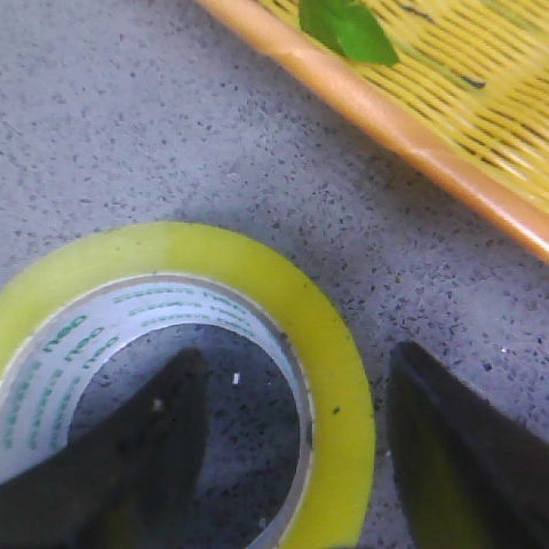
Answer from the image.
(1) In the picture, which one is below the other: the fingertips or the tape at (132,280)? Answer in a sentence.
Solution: In the picture, the fingertips are below the tape at (132,280).
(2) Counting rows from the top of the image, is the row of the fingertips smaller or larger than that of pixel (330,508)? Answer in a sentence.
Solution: The row number is smaller for the fingertips.
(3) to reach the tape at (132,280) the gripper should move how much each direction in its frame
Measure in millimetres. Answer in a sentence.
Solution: Along the gripper's own axes, the tape at (132,280) is offset from the fingertips by 43 millimeters to the left, 11 millimeters up and 43 millimeters forward.
